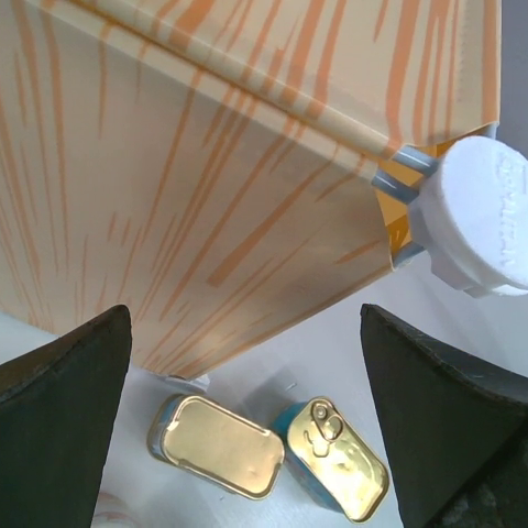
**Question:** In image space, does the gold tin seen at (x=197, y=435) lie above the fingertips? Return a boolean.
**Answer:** false

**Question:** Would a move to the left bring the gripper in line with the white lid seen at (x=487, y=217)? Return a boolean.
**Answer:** false

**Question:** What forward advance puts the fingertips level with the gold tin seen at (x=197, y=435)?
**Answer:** 24mm

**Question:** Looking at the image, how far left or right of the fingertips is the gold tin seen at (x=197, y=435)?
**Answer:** 37mm left

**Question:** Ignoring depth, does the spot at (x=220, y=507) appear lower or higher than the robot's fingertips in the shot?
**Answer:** lower

